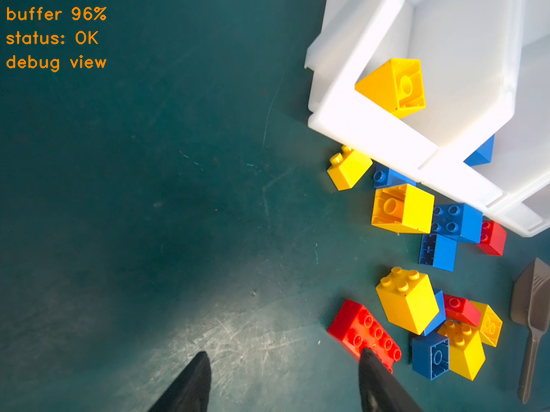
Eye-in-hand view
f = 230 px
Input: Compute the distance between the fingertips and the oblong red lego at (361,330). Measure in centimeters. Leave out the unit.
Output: 11
